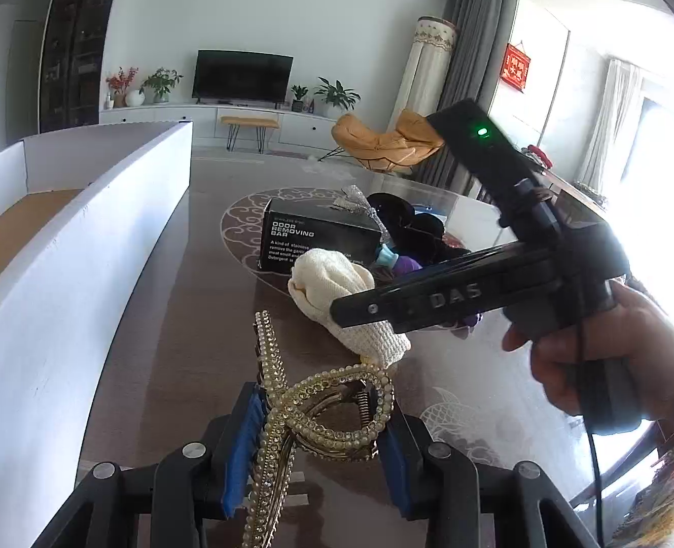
Operator: Report the depth value at the surface at [116, 239]. Use cm. Digits only.
Robot: 18.0
Operator: Report the depth value at the surface at [254, 229]. Use cm. Digits only.
Robot: 34.9
Operator: Report the depth value at the surface at [437, 105]. Use cm. Digits only.
Robot: 269.5
Operator: Report the depth value at the surface at [406, 271]. Use cm. Digits only.
Robot: 29.6
